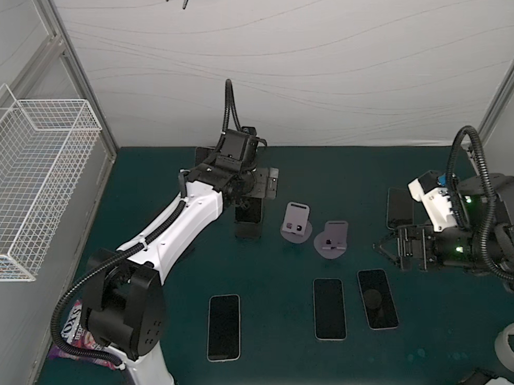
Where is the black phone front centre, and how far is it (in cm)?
(224, 345), 84.6 cm
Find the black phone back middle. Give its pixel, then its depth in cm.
(246, 213), 100.9 cm
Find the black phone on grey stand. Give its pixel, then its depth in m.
(329, 295), 0.935 m
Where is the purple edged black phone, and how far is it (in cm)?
(378, 293), 95.0 cm
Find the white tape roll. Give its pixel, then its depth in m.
(502, 349), 0.813 m
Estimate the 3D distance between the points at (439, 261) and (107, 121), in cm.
103.1
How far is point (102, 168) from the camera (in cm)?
122.3
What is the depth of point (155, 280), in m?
0.459
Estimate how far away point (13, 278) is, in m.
0.604
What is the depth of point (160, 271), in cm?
46.8
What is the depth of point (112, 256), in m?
0.479
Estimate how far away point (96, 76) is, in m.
1.061
